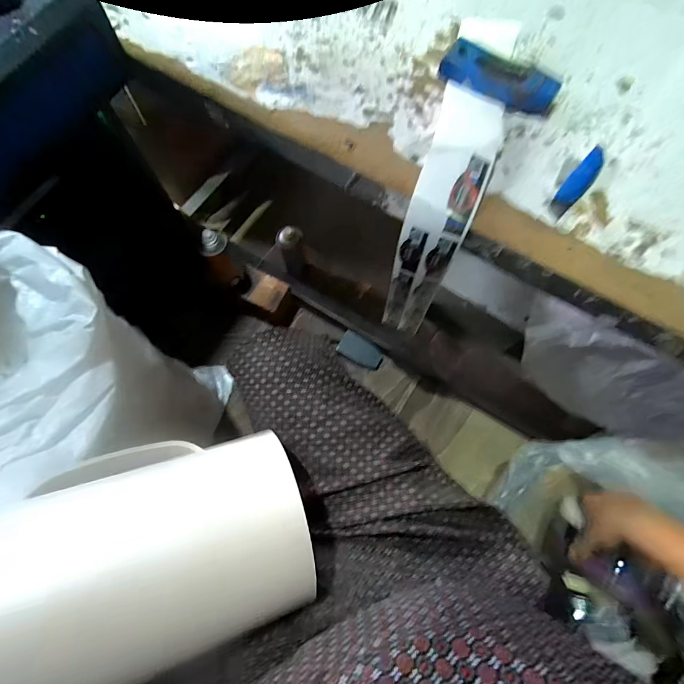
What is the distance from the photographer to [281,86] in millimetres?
426

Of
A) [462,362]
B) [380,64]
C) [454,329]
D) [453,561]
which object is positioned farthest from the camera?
[454,329]

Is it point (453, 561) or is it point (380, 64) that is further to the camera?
point (380, 64)

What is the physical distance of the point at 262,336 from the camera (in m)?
0.43

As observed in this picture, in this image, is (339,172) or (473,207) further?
(339,172)

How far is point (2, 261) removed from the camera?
0.38 meters

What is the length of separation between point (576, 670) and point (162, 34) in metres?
0.72

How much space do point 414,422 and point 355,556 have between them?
1.710 feet

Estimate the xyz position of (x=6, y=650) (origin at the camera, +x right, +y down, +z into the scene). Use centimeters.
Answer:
(-28.9, 26.7, 30.2)

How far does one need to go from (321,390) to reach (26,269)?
354 millimetres

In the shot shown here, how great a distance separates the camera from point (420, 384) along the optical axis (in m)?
0.86

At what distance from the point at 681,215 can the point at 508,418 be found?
0.53 meters

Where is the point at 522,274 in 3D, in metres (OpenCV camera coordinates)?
(0.203, -0.076, 0.394)

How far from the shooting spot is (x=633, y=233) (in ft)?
1.21

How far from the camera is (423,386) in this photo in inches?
33.94

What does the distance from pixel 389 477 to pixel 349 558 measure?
0.09 m

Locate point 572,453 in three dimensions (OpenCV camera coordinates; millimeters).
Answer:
(389, 188, 589)

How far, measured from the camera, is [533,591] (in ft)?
1.10

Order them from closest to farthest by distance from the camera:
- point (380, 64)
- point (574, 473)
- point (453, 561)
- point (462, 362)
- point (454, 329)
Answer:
point (453, 561) < point (380, 64) < point (574, 473) < point (462, 362) < point (454, 329)

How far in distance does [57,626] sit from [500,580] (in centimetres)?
43.6

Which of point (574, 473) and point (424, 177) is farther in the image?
point (574, 473)

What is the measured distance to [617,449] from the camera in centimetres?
56.1

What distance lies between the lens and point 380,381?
882 mm
